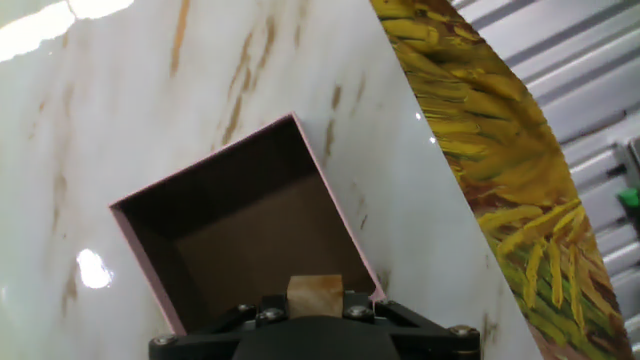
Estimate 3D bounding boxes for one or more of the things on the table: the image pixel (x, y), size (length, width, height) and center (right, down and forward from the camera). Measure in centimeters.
pink open box: [231, 228], [15.7, 14.3, 6.1], [-5.1, 5.0, 35.4] cm

